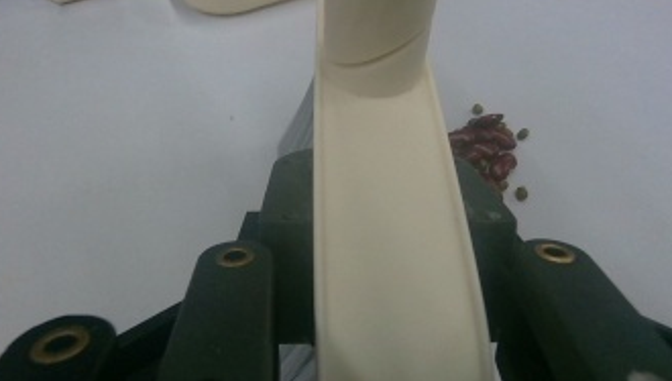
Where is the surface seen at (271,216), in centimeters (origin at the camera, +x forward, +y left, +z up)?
(8.3, 1.2, -0.5)

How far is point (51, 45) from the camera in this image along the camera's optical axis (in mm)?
256

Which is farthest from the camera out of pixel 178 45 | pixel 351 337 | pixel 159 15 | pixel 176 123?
pixel 159 15

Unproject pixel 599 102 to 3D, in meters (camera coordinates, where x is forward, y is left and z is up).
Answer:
(0.214, -0.128, 0.042)

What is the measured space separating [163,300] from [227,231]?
0.112ft

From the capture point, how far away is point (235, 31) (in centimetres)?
26.0

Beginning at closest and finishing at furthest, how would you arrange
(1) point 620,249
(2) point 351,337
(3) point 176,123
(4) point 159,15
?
(2) point 351,337 < (1) point 620,249 < (3) point 176,123 < (4) point 159,15

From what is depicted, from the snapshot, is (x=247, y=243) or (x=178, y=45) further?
(x=178, y=45)

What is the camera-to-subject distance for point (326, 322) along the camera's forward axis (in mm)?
67

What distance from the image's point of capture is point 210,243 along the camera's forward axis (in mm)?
169

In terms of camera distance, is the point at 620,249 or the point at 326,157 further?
the point at 620,249

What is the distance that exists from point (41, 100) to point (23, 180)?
56mm

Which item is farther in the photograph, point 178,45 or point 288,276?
point 178,45

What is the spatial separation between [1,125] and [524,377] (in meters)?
0.25

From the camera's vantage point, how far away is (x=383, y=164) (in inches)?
3.24

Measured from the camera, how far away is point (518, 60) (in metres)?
0.24

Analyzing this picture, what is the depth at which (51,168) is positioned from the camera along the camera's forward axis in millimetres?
196

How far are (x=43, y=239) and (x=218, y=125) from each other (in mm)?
86

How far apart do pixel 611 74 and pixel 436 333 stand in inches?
8.72

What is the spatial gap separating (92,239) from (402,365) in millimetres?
151

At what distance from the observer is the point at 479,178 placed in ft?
0.31

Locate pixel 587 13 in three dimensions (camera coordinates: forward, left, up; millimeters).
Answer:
(264, -150, 106)

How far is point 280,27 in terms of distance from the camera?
262 millimetres
